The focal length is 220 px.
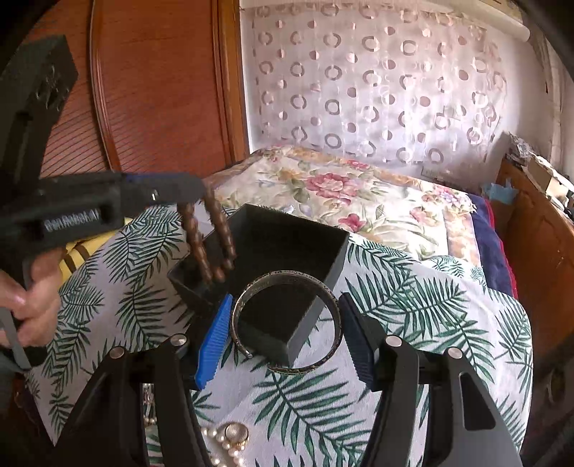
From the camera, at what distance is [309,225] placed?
0.22 metres

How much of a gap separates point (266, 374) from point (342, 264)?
0.13m

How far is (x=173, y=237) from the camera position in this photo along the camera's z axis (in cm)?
30.8

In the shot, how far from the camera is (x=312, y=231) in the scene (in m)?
0.23

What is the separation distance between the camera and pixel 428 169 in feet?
5.12

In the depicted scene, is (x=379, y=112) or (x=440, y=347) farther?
(x=379, y=112)

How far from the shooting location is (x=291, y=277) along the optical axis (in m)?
0.13

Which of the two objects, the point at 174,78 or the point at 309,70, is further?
the point at 309,70

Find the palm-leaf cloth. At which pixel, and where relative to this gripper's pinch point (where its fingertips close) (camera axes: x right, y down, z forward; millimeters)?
(413, 316), offset (129, 40, 62)

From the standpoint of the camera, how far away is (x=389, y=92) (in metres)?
1.32

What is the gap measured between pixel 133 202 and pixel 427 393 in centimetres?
25.0

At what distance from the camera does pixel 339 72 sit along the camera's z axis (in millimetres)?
1393

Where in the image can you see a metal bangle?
(244, 309)

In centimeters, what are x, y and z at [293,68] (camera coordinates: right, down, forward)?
(6.9, -154.0, 151.2)

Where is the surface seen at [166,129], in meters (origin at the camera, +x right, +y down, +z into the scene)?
(-0.554, -0.522, 0.815)

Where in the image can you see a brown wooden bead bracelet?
(210, 244)

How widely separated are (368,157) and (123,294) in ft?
6.55

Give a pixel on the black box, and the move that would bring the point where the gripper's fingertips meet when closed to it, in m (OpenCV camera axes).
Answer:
(323,266), offset (0.038, -0.011, 0.102)

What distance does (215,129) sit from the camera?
1.10 meters

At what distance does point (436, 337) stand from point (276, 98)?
2.18 m

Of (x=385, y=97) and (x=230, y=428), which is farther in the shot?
(x=385, y=97)
